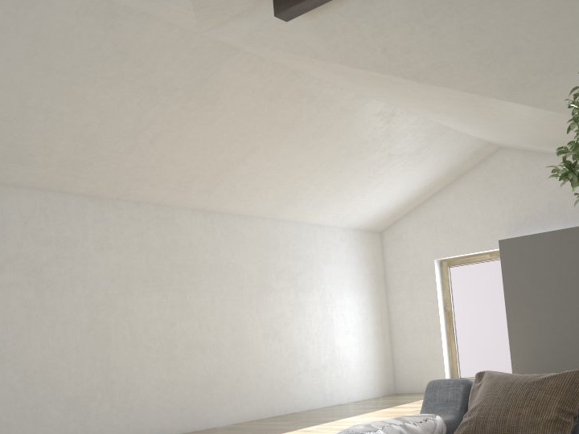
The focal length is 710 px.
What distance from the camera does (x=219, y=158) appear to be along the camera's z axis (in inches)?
329

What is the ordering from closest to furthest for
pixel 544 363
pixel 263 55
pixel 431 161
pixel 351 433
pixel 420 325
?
pixel 351 433, pixel 263 55, pixel 544 363, pixel 431 161, pixel 420 325

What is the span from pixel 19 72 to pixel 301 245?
5.34m

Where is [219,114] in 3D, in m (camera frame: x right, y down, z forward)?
(-0.73, -1.05, 7.61)

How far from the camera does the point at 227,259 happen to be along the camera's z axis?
9457mm

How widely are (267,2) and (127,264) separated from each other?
3.62 metres

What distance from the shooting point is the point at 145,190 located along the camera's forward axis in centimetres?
838

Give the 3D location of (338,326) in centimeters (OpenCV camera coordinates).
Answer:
(75, 170, 1093)

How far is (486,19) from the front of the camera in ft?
18.7

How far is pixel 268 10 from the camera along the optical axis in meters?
6.06

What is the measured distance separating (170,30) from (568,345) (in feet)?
22.2

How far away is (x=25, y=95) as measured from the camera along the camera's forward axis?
250 inches

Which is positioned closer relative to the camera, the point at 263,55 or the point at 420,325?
the point at 263,55

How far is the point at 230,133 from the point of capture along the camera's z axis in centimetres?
799

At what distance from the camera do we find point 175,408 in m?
8.34

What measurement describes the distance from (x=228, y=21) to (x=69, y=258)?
3.14 meters

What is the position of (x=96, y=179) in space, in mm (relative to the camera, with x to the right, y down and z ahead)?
(-2071, -388, 7839)

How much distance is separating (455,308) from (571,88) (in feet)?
19.1

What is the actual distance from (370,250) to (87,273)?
5430 mm

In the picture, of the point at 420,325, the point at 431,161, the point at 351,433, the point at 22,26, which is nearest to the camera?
the point at 351,433

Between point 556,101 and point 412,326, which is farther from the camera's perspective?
point 412,326

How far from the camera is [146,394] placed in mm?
8081

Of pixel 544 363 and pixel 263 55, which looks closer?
pixel 263 55
